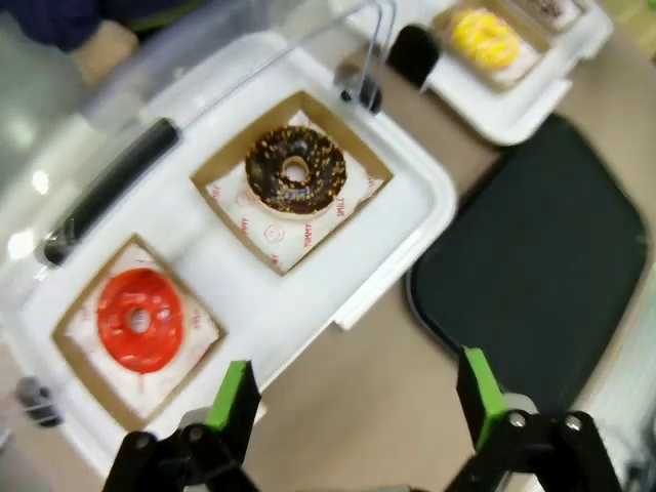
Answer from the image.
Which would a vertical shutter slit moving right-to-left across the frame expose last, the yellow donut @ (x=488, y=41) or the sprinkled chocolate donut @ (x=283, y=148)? the sprinkled chocolate donut
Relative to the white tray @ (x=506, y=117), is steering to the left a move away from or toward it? away from
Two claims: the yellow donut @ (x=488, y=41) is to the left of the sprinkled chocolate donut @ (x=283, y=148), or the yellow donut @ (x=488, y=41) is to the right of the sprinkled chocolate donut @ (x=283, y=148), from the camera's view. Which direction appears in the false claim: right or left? left
